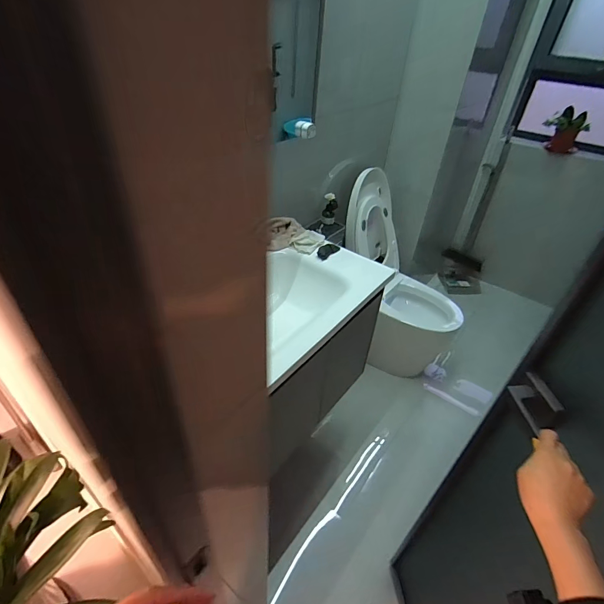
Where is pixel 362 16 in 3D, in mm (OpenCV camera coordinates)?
(250, -1169, 1472)

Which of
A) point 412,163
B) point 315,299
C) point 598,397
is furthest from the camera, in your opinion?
point 412,163

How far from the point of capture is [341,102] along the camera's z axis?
1724 mm

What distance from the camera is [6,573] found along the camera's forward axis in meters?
0.705

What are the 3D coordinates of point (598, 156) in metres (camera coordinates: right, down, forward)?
(1.480, -0.727, 1.793)

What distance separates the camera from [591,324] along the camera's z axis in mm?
480

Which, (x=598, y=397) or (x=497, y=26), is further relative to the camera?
(x=497, y=26)

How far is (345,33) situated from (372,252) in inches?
37.97

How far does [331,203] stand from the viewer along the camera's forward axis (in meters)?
1.426

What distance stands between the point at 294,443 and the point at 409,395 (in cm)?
83.4

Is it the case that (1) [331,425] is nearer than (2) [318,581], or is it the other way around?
(2) [318,581]

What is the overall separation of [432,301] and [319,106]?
3.617 ft

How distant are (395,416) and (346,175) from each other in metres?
1.216

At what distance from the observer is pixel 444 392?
1959 mm

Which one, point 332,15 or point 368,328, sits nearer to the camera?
point 368,328

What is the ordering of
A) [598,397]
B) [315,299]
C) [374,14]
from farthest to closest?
[374,14] → [315,299] → [598,397]

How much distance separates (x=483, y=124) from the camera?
6.870 feet

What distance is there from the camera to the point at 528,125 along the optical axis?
6.596ft

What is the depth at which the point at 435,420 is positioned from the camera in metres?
1.901

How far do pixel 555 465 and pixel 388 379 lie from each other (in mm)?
1451

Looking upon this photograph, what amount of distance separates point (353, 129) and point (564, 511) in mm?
1751

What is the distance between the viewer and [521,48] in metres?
1.853

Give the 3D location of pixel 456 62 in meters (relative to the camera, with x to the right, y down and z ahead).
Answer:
(0.612, -0.949, 1.421)
